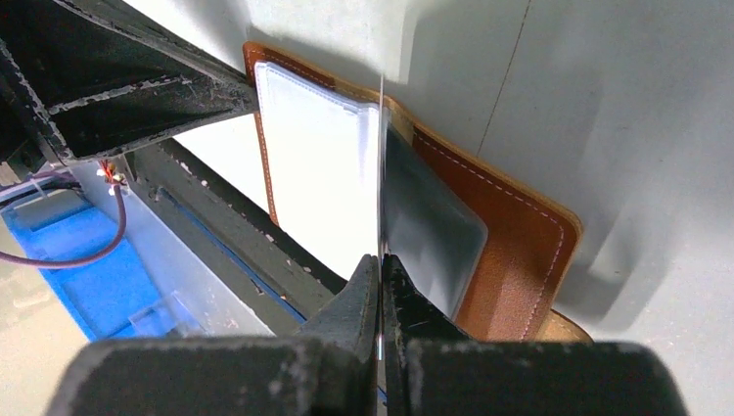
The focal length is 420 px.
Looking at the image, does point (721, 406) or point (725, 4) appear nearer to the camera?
point (725, 4)

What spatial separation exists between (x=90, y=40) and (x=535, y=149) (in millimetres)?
165

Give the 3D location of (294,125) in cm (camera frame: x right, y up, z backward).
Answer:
(-3.1, 3.5, -17.9)

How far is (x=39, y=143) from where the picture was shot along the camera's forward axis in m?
0.168

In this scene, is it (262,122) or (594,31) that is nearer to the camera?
(594,31)

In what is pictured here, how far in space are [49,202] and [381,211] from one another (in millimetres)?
782

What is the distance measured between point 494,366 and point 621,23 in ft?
0.289

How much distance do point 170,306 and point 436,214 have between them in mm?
645

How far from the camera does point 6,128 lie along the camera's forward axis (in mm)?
160

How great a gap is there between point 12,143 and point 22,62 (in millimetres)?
31

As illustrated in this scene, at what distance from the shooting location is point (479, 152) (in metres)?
0.130

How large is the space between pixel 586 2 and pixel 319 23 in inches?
3.64

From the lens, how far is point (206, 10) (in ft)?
0.659

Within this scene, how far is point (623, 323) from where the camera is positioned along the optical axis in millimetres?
121

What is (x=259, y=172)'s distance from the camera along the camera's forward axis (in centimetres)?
24.2

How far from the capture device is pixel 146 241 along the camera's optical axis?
56.3cm

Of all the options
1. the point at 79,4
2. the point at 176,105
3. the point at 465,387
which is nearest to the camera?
the point at 465,387

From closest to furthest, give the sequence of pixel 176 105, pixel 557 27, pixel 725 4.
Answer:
pixel 725 4 < pixel 557 27 < pixel 176 105

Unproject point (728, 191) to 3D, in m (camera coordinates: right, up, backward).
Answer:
(0.079, 0.004, -0.088)

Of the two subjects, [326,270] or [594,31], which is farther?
[326,270]

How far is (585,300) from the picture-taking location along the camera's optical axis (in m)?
0.127

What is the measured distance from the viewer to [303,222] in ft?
0.710

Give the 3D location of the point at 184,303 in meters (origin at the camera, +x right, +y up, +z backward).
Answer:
(-0.251, -0.133, -0.586)
